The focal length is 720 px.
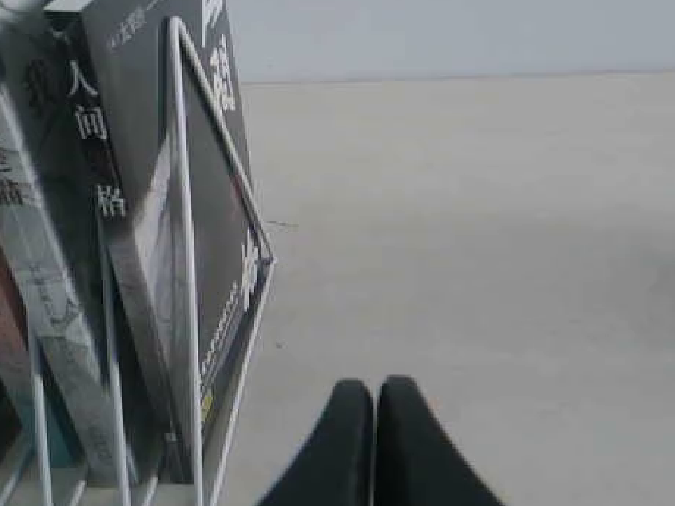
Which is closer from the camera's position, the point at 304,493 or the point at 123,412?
the point at 304,493

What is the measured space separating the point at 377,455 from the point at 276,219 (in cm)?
40.1

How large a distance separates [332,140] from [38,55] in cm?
35.5

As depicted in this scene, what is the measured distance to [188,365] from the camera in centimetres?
30.3

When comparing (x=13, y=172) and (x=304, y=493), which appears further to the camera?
(x=13, y=172)

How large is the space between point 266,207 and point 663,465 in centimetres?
30.2

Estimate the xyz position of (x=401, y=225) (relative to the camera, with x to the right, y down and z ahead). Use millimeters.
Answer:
(42, -18, 472)

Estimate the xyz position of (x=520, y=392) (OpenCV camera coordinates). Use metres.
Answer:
(0.089, 0.068, 0.348)

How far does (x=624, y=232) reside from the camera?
1.451ft

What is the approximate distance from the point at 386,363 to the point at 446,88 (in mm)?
341

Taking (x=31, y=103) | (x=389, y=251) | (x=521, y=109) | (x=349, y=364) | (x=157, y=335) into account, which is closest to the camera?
(x=31, y=103)

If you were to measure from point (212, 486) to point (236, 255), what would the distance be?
115 mm

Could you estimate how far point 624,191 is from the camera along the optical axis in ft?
1.572

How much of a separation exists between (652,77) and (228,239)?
0.444 m

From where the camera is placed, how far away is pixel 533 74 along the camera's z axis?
0.642m

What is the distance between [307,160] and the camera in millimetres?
556

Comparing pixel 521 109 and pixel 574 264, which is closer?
pixel 574 264

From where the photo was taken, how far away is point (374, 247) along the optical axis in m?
0.456

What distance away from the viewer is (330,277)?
435 mm

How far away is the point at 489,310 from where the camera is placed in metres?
0.397

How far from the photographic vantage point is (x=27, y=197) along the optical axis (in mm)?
239

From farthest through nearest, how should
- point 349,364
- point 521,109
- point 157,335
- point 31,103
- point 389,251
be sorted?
1. point 521,109
2. point 389,251
3. point 349,364
4. point 157,335
5. point 31,103

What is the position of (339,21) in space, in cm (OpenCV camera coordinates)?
(0.2, -20.6, 64.2)
